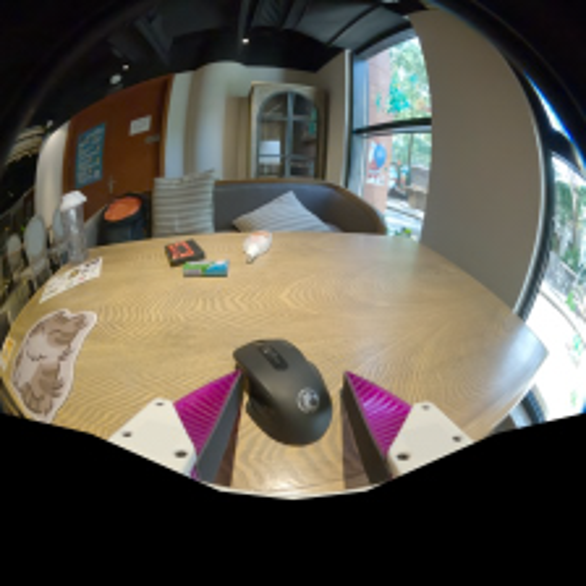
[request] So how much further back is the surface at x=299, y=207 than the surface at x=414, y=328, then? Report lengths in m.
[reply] 1.071 m
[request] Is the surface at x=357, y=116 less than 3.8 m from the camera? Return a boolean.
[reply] true
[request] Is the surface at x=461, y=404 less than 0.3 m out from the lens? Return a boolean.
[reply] true
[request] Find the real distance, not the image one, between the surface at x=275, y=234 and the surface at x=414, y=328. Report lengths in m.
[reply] 0.466 m
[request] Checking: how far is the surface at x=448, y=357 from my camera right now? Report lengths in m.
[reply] 0.238 m
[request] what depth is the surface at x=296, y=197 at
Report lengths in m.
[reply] 1.469 m
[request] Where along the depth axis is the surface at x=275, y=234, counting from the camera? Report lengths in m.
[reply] 0.640 m
